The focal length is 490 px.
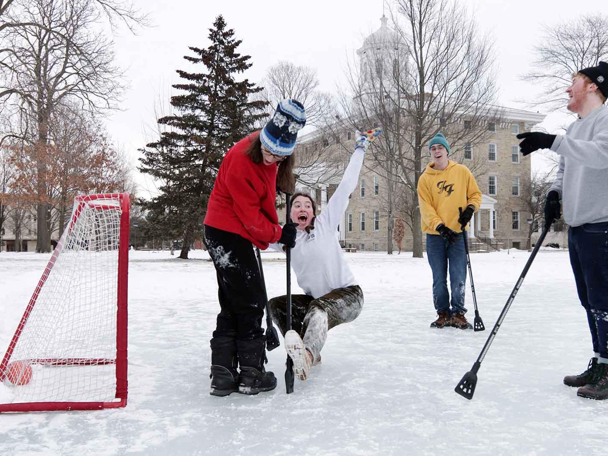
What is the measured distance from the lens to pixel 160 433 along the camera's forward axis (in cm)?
225

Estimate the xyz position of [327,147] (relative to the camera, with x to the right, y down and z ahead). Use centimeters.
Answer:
(113, -383, 2338)

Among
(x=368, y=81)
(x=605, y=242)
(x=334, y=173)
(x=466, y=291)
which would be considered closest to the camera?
(x=605, y=242)

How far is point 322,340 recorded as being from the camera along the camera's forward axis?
10.1 ft

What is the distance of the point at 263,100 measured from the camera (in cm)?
2491

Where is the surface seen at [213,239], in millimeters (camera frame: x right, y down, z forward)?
(-546, 69, 2919)

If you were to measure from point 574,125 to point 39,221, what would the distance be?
2762 cm

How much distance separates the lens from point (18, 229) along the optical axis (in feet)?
150

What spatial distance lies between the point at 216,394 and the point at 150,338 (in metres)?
1.79

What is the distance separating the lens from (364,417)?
8.09ft

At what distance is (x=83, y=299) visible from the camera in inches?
211

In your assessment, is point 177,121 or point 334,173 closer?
point 177,121

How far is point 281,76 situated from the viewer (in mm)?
25096

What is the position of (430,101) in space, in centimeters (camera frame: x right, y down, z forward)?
(511, -511, 1976)

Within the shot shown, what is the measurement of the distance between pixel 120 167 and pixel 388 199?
17.4 metres

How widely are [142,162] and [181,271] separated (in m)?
8.58

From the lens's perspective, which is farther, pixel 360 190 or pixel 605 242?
pixel 360 190

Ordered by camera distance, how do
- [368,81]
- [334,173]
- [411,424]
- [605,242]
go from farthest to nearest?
[334,173], [368,81], [605,242], [411,424]

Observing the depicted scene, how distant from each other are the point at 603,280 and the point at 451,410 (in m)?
1.23

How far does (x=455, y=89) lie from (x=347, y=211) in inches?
954

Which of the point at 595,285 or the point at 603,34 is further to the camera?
the point at 603,34

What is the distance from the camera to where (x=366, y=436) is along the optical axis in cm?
223

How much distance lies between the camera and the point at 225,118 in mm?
19990
